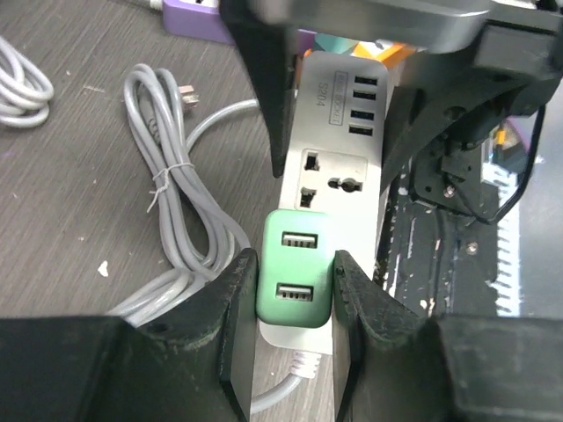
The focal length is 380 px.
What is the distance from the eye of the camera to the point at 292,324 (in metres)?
0.127

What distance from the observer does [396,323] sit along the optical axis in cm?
7.7

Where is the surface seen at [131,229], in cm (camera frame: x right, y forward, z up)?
(-10.8, 27.9, -1.4)

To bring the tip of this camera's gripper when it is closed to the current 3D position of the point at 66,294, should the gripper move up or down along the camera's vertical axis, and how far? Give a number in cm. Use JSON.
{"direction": "down", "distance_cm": 3.6}

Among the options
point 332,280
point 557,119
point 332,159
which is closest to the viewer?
point 332,280

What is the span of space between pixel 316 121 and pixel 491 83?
0.091 metres

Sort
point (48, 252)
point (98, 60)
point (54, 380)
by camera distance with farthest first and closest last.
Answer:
point (98, 60) > point (48, 252) > point (54, 380)

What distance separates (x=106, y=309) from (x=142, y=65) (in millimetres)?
179

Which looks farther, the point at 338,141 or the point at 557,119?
the point at 557,119

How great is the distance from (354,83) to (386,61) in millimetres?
177

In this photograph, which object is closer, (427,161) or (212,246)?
(212,246)

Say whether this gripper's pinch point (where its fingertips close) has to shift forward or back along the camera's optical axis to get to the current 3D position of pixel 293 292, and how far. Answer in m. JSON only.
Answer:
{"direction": "back", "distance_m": 0.022}

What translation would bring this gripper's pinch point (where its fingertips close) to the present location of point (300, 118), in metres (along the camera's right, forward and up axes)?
(0.006, 0.048, 0.067)

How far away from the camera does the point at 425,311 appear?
0.301m

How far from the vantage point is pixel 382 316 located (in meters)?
0.082

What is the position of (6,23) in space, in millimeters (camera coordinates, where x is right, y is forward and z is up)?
(-228, 324, 156)

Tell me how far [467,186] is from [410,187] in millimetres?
58

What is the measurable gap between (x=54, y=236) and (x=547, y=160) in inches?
18.42

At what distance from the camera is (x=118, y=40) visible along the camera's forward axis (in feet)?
1.119

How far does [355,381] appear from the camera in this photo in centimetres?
7.4

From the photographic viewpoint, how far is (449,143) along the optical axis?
361 millimetres

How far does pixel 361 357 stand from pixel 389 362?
0.019 metres

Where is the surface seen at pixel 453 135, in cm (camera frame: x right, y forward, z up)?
(16.5, 35.6, 7.2)

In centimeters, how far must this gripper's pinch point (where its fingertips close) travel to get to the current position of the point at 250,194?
16.6

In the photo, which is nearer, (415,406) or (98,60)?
(415,406)

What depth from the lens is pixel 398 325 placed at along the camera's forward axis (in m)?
0.075

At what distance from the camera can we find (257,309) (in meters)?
0.127
